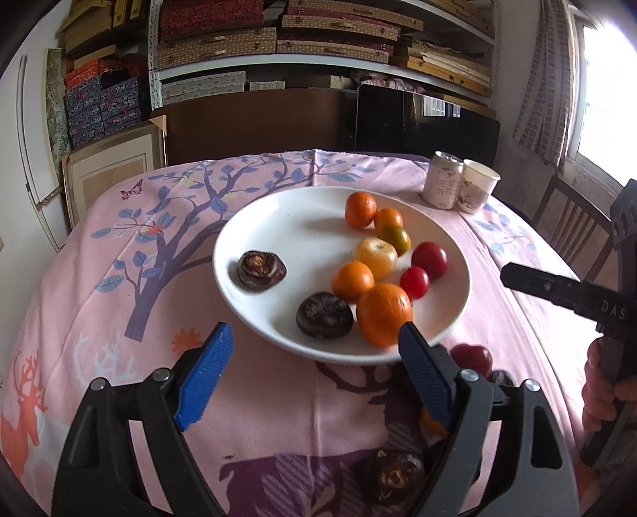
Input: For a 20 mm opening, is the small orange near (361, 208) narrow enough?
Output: No.
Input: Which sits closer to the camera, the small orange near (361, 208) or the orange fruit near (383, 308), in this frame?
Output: orange fruit
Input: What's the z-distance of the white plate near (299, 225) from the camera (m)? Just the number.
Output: 0.300
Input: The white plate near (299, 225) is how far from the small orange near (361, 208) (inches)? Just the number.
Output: 3.1
